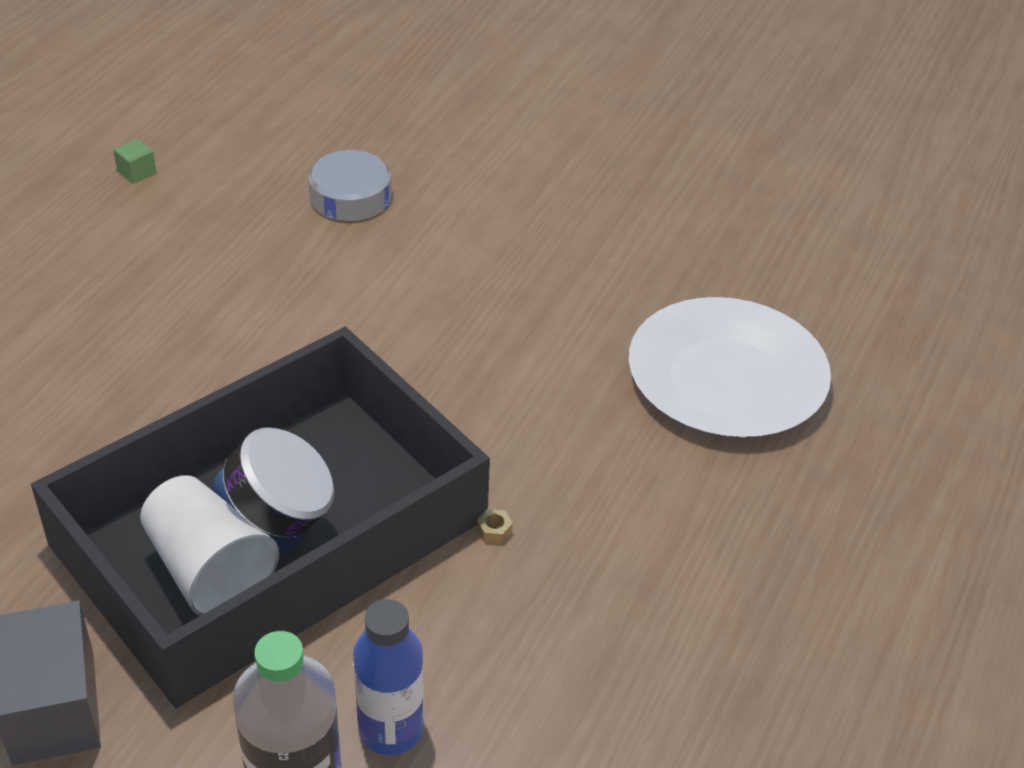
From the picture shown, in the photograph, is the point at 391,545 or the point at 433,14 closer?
the point at 391,545

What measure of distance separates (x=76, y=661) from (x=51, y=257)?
545 millimetres

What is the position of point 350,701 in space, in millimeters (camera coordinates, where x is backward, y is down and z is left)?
(-1104, 238, 121)

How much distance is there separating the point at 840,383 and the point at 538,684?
0.44 meters

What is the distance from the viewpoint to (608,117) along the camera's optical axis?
65.74 inches

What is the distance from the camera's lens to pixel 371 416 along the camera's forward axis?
131.0 cm

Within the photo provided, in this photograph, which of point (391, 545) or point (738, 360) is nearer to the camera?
point (391, 545)

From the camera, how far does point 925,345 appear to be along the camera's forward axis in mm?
1413

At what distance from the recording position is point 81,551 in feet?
3.64

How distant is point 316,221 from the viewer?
4.969ft

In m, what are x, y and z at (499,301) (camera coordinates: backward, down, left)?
(-1.436, -0.081, 0.012)

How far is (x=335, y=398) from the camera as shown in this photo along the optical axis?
1325mm

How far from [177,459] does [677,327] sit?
0.48 meters

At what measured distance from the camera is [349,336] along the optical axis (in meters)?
1.28

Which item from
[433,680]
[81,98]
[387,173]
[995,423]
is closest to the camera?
[433,680]

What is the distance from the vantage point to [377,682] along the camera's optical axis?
1009mm

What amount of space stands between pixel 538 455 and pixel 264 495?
0.908 feet

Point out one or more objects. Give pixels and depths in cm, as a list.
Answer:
- bottle (388, 680): 100.7 cm
